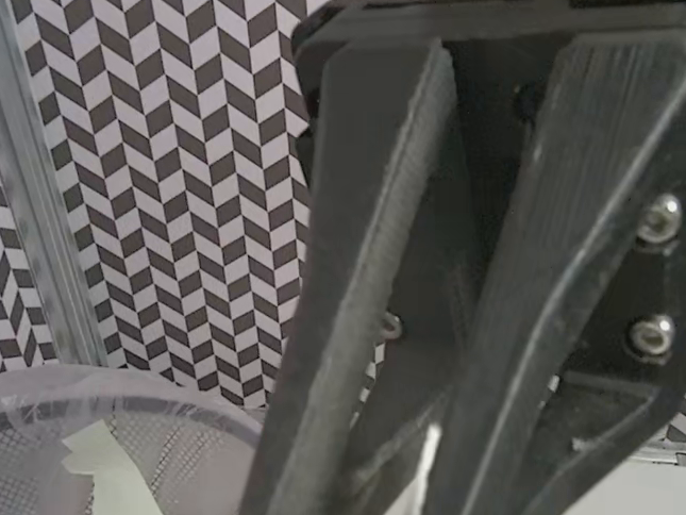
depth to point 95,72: 63.8 centimeters.
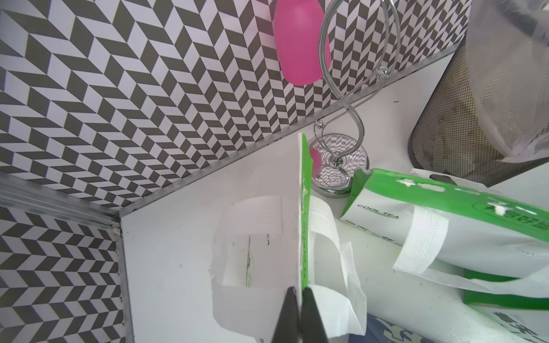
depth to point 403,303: 33.1 centimeters.
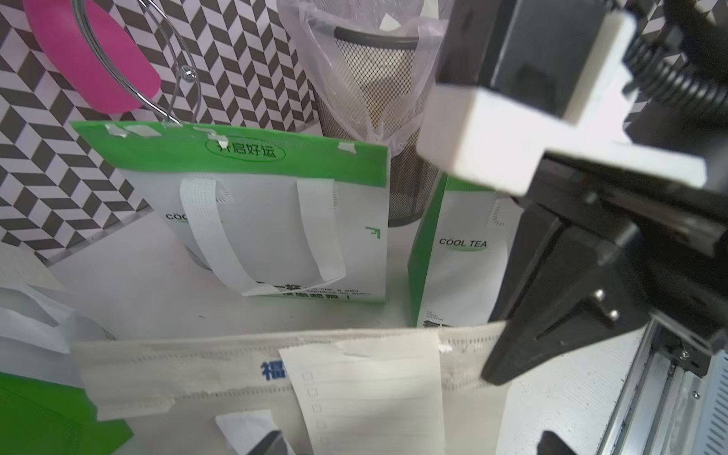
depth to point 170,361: 15.0 centimeters.
